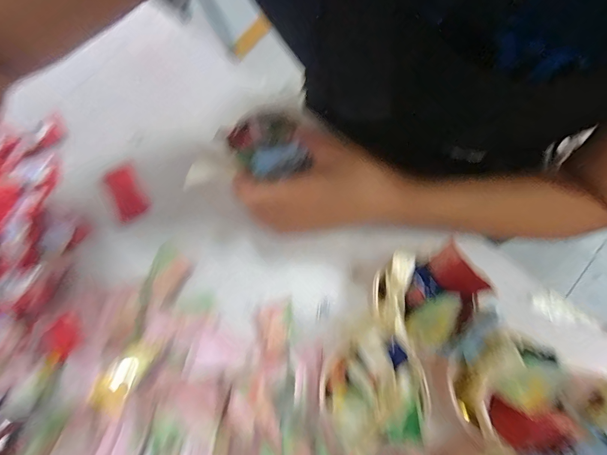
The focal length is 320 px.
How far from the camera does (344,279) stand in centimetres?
31.1

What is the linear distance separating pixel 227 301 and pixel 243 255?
0.047 meters

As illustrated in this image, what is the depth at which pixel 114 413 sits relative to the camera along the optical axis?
0.854 feet

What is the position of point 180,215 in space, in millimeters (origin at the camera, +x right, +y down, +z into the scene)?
(-130, -12, 339)

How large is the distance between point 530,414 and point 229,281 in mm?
257

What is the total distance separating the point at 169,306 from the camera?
304 millimetres

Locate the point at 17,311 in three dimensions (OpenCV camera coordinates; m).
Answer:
(-0.263, 0.077, 0.296)

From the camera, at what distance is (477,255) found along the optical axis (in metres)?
0.296

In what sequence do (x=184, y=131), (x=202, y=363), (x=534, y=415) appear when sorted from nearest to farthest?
(x=534, y=415) → (x=202, y=363) → (x=184, y=131)

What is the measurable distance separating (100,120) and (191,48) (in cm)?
13.5

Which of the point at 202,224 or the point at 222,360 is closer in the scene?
the point at 222,360

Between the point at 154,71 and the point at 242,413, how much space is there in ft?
1.246

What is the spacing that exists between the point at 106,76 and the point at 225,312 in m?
0.313

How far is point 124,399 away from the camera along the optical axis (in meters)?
0.266

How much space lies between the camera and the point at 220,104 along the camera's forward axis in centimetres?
36.8

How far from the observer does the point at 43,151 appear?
36.4 cm

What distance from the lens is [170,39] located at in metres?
0.387

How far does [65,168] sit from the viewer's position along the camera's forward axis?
0.360 metres

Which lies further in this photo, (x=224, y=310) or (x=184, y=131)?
(x=184, y=131)

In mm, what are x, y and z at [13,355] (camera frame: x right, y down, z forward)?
(-254, 112, 282)

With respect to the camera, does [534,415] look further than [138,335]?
No

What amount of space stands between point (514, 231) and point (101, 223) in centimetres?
41.4

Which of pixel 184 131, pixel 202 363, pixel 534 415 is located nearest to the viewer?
pixel 534 415
